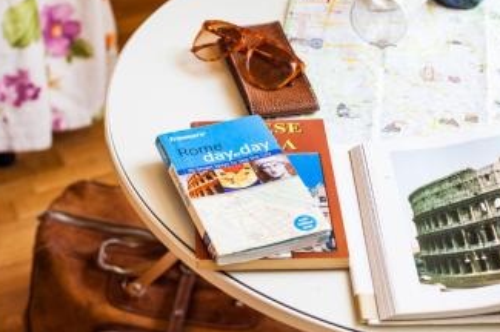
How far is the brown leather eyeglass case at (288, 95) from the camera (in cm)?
112.8
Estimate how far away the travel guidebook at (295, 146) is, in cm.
100.6
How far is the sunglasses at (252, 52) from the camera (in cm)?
118.6
